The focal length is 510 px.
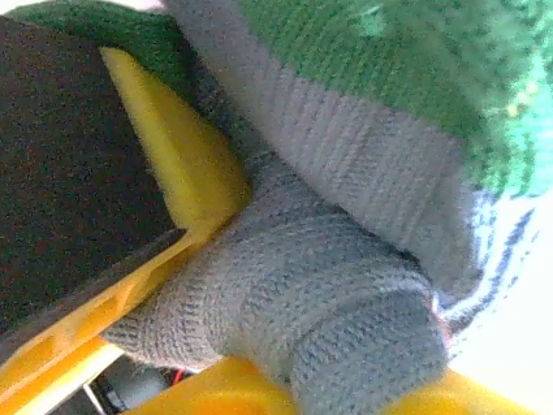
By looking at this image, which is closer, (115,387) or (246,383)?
(246,383)

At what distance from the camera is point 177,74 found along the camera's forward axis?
0.091 metres

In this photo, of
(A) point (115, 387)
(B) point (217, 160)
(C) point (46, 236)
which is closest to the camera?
(C) point (46, 236)

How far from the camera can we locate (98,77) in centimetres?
8.2

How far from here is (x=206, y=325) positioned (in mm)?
78

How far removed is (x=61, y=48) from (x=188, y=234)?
0.115ft

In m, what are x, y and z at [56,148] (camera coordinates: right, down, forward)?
(-0.029, -0.008, 0.071)

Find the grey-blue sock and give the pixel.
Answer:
[338, 42]

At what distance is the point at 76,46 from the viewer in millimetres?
83

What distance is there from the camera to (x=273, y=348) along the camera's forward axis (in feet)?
0.225

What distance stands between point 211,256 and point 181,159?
0.016 m

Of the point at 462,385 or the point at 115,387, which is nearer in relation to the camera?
the point at 462,385

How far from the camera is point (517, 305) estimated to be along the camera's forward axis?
80 millimetres

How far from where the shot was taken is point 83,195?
0.070m

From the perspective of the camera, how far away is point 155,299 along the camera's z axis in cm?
8.5

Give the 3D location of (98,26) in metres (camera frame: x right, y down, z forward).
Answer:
(-0.030, -0.030, 0.087)
